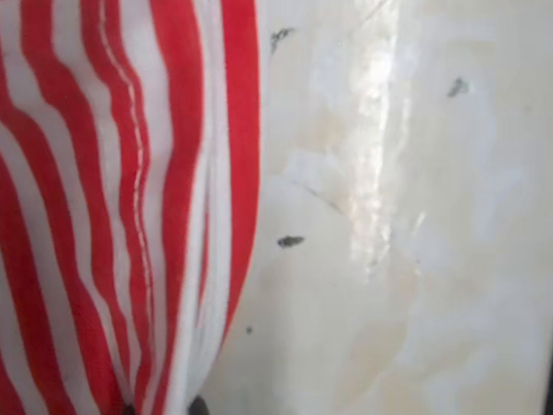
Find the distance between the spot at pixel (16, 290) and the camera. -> ~3.3 inches.
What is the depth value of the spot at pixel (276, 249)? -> ~3.7 inches.
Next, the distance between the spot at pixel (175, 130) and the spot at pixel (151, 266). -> ~0.8 inches.
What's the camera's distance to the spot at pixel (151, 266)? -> ~3.3 inches.
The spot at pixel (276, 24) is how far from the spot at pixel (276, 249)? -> ~1.4 inches.
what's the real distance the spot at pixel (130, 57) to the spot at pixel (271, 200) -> ~1.3 inches.
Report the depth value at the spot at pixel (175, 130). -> ~3.1 inches.
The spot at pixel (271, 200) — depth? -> ~3.6 inches.
